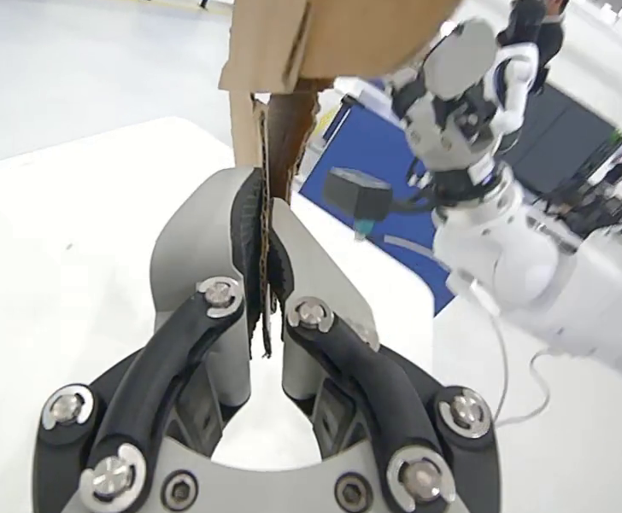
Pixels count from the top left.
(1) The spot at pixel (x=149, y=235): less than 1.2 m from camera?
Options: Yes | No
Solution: Yes
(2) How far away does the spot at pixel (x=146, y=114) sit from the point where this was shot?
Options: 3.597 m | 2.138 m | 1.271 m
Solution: 2.138 m
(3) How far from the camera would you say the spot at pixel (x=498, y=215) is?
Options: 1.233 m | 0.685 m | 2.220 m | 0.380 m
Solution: 0.380 m
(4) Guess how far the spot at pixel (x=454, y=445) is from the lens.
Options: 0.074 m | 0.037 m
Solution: 0.074 m
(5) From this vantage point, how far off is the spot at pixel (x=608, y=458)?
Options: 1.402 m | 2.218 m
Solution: 2.218 m
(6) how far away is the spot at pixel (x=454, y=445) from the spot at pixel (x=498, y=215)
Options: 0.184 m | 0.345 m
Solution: 0.345 m
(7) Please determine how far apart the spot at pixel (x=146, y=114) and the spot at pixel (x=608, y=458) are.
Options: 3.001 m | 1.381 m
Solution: 3.001 m
